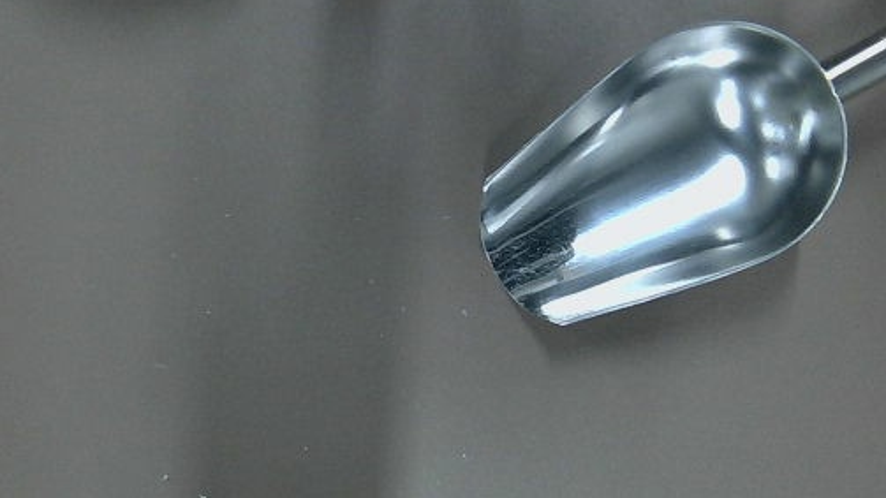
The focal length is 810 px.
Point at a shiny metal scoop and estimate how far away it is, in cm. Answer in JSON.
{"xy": [701, 159], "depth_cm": 33.5}
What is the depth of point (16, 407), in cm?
37.0
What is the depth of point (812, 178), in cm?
32.2
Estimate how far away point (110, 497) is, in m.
0.366
